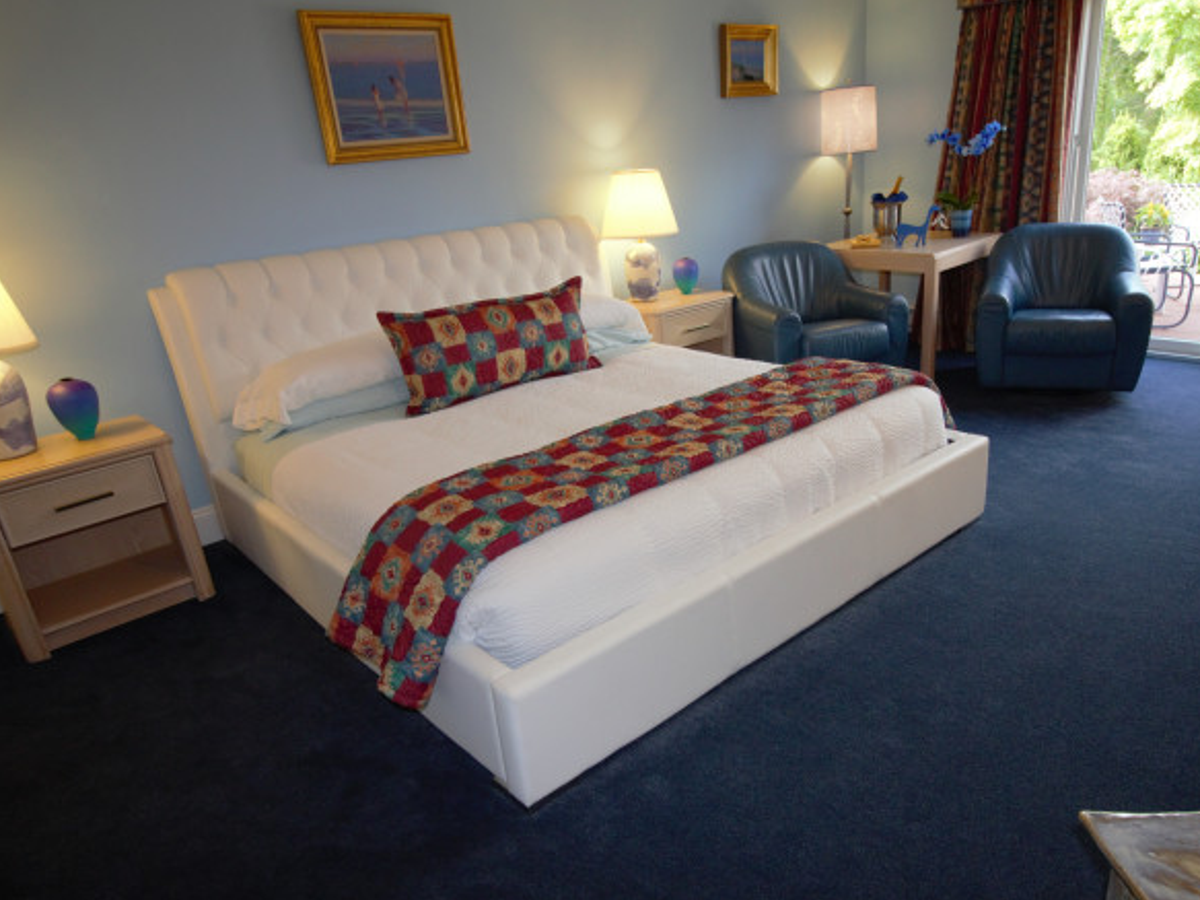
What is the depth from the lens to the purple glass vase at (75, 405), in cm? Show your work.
Edge pixels: (76, 377), (76, 439)
Actual span parallel to the image plane ≈ 19.7 cm
Span in the image = 439 - 377 = 62 px
Focal length ≈ 840 px
Depth = focal length × actual span / span in the image = 840 × 19.7 / 62 = 266.9 cm
